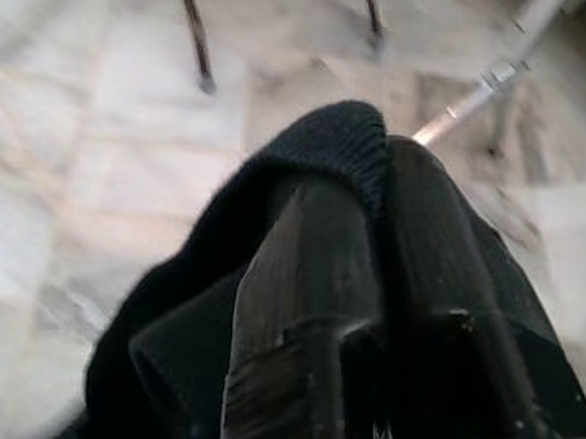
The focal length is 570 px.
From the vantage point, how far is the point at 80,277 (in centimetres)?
84.3

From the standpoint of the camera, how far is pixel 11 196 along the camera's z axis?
34.42 inches

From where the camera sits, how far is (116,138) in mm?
958

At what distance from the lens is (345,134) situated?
0.275 feet

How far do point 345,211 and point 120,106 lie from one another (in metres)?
0.989

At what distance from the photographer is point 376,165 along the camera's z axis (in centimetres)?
7.9

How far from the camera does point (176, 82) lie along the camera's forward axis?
3.436 ft

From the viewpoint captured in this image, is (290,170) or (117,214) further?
(117,214)

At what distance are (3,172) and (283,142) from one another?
917 millimetres

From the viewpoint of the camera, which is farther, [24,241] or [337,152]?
[24,241]

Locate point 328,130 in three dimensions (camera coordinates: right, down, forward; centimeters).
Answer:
(0.6, -1.4, 8.6)

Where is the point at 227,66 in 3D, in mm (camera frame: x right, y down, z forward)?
(-125, -296, 1094)

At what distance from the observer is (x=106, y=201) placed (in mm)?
903

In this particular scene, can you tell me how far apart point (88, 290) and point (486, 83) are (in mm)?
673

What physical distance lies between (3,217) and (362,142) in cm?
89.3

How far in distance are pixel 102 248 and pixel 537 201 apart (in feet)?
2.806

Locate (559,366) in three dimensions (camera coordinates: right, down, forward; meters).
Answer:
(0.035, 0.019, 0.072)

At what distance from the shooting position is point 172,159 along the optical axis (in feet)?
3.156

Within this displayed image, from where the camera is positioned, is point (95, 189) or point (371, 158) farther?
point (95, 189)

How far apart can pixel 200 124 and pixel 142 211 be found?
0.202 meters

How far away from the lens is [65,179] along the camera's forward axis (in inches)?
35.66
